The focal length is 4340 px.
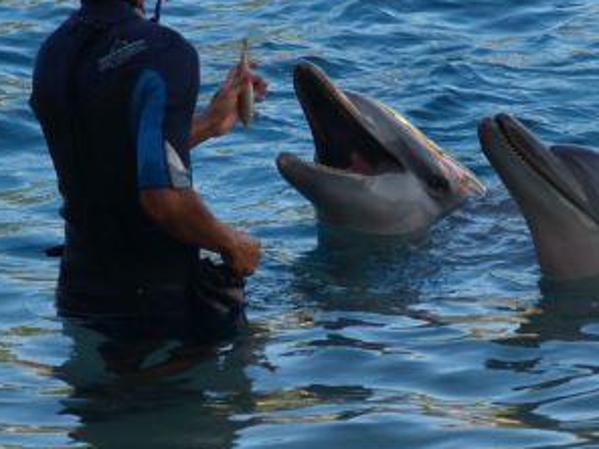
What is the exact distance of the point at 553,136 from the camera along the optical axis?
19.9 meters

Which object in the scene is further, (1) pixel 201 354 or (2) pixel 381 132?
(2) pixel 381 132

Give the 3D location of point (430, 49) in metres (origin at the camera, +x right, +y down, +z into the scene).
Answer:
(0.66, -0.88, 21.85)

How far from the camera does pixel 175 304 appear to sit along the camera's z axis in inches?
518

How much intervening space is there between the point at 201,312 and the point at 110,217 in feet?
1.54

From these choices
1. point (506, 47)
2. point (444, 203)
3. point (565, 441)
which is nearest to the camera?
point (565, 441)

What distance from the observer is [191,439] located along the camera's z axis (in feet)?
40.5

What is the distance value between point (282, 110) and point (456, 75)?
1.15 metres

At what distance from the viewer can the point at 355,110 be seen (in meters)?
16.2

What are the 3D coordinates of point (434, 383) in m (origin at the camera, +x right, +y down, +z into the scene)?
(0.41, 0.49, 13.36)

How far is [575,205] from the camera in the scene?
50.2 ft

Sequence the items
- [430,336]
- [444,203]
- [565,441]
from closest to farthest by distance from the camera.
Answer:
[565,441] < [430,336] < [444,203]

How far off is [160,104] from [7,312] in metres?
2.80

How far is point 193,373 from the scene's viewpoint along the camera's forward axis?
13.3m

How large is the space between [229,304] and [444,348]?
1.06 m

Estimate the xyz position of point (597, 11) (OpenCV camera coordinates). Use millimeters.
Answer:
(1578, -1128, 22935)

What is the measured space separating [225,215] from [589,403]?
17.1 ft

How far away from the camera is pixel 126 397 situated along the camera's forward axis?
12957 millimetres

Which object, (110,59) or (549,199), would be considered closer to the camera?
(110,59)

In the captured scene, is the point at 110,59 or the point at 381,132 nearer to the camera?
the point at 110,59

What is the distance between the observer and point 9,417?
12825mm

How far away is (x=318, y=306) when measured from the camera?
15238 millimetres

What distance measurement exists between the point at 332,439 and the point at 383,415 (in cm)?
44
